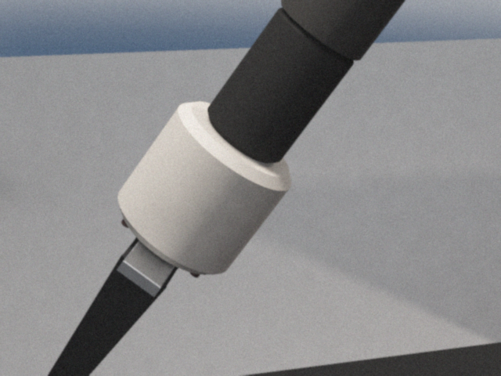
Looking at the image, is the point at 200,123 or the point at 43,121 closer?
the point at 200,123

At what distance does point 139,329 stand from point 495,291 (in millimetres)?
928

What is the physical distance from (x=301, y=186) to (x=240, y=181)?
2997 mm

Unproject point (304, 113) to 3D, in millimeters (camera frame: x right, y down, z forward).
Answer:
(24, -32, 475)

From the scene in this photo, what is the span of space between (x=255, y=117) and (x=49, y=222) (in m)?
2.711

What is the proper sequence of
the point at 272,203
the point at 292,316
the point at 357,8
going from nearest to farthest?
the point at 357,8 → the point at 272,203 → the point at 292,316

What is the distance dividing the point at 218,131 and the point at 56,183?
9.766 feet

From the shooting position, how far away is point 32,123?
3944mm

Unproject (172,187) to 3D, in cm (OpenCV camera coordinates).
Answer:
(-3.4, 0.0, 47.7)

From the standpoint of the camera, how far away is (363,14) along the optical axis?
1.491 feet

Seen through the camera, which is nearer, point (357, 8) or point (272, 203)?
point (357, 8)

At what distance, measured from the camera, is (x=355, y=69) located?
15.829ft

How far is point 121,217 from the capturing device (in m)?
3.171

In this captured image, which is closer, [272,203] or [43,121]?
[272,203]

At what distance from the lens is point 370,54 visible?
5086 millimetres

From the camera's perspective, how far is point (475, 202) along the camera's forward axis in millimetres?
3390

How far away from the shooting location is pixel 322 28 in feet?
1.496

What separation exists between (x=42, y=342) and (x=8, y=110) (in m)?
1.778

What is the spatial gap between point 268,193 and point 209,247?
1.41 inches

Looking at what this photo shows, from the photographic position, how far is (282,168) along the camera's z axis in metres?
0.498

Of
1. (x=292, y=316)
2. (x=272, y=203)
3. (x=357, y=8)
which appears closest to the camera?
(x=357, y=8)

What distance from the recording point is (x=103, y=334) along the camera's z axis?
50.7 centimetres

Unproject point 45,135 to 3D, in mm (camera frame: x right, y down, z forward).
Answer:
(-714, -182, 3820)
